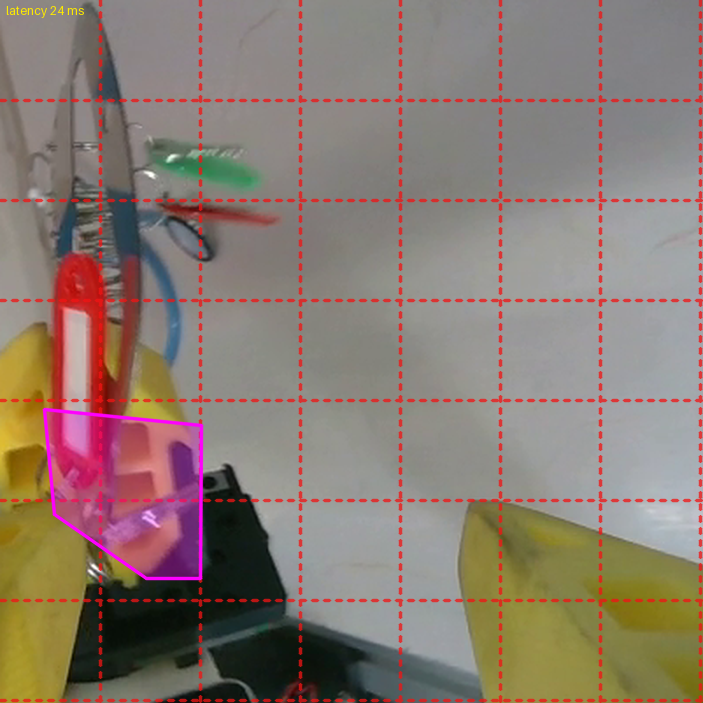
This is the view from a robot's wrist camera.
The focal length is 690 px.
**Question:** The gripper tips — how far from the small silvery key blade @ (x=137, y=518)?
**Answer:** About 7.9 centimeters.

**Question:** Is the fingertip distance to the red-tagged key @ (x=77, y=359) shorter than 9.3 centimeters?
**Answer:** Yes.

